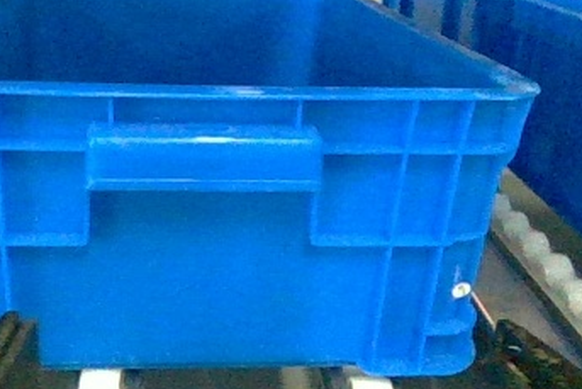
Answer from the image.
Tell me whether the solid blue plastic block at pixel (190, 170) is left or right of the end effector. left
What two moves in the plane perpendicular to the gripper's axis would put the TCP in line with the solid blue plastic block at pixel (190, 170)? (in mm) 12 left, 85 down
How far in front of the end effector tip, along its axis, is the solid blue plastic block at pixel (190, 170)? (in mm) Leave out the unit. 181
